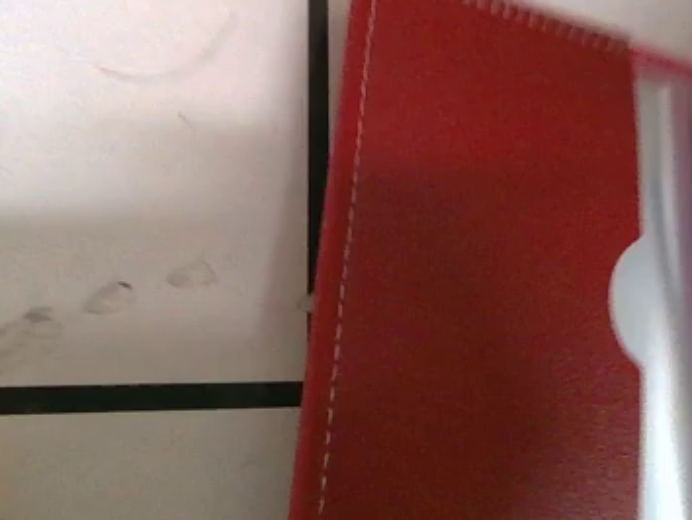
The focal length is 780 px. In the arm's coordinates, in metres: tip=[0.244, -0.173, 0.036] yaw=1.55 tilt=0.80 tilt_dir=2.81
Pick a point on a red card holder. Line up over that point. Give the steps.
Red card holder: pixel (468, 477)
Where the gripper would land: (326, 419)
Error right in the picture ≈ 0.022 m
Error up in the picture ≈ -0.009 m
Picture right, in the arm's axes = (cos(yaw), sin(yaw)) = (cos(1.55), sin(1.55)) = (0.021, 1.000)
Picture up, in the arm's axes = (-sin(yaw), cos(yaw)) = (-1.000, 0.021)
Move = error right × picture right + error up × picture up = 0.022 × (0.021, 1.000) + (-0.009) × (-1.000, 0.021) = (0.009, 0.022) m
Target = tip + move = (0.244, -0.173) + (0.009, 0.022) = (0.253, -0.151) m
Distance to move = √(0.009² + 0.022²) = 0.024 m
Lined up to begin with (within 0.02 m)? 0.024 ≥ 0.02, so no
